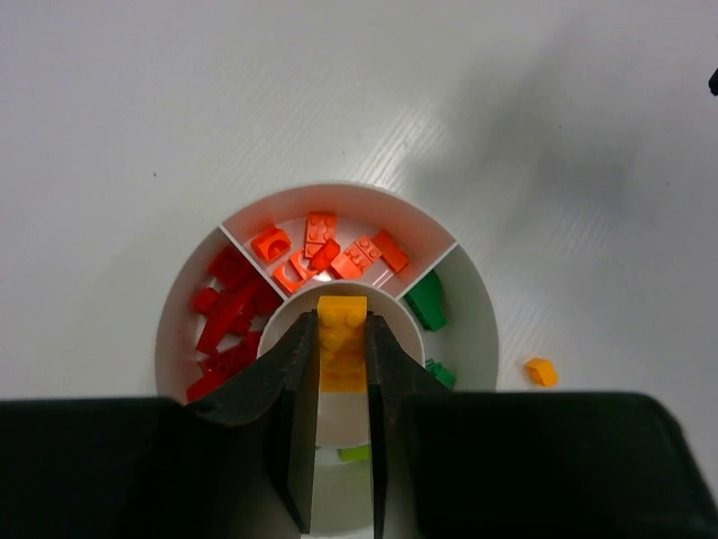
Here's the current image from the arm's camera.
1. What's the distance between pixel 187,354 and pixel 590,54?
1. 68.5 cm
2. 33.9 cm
2
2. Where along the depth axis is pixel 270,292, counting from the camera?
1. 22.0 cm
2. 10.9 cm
1
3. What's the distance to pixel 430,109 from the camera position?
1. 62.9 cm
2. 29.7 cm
2
